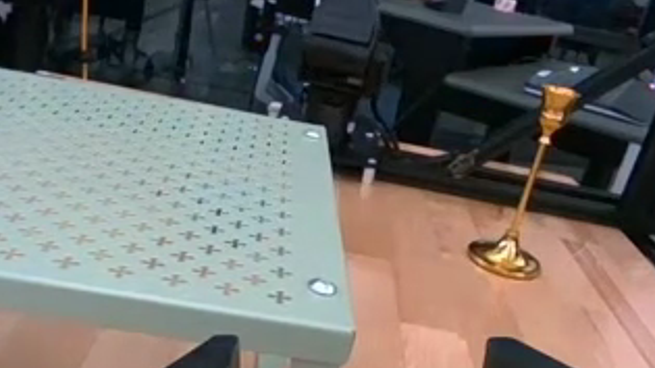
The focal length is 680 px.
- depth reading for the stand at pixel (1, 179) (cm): 25
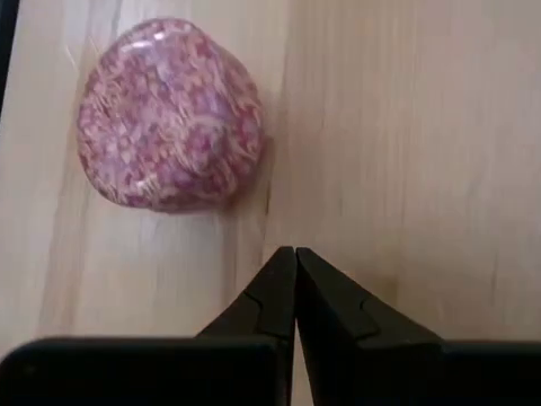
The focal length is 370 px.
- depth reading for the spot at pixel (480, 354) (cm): 3
